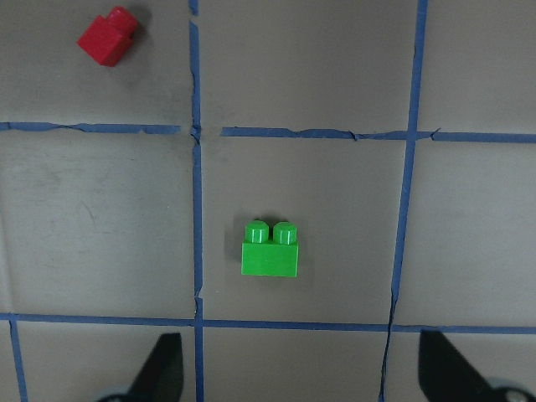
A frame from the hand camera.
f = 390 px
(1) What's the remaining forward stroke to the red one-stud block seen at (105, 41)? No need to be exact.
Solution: 24 centimetres
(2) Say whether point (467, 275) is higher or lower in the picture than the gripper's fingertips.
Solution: higher
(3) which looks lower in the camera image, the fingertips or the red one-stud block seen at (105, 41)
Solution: the fingertips
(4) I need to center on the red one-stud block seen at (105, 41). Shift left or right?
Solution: left
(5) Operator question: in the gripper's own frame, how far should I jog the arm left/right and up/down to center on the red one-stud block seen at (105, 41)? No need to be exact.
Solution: left by 18 centimetres, up by 20 centimetres
